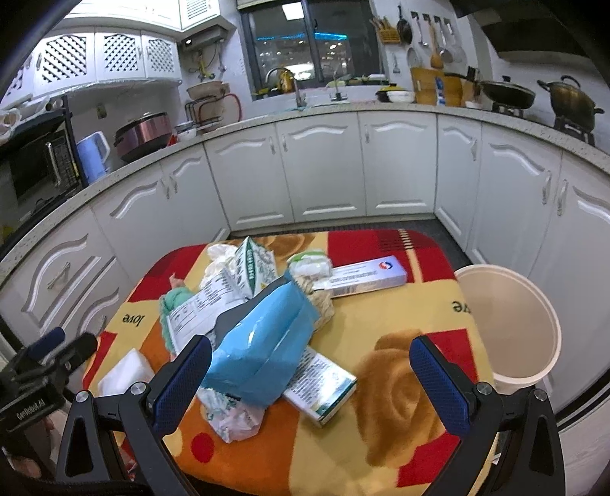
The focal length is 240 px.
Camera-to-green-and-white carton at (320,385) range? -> approx. 18 centimetres
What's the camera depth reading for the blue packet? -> approx. 16 centimetres
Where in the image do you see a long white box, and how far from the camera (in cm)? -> (366,277), 29 centimetres
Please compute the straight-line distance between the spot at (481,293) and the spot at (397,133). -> approx. 107 centimetres
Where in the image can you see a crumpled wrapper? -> (233,412)
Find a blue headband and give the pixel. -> not found
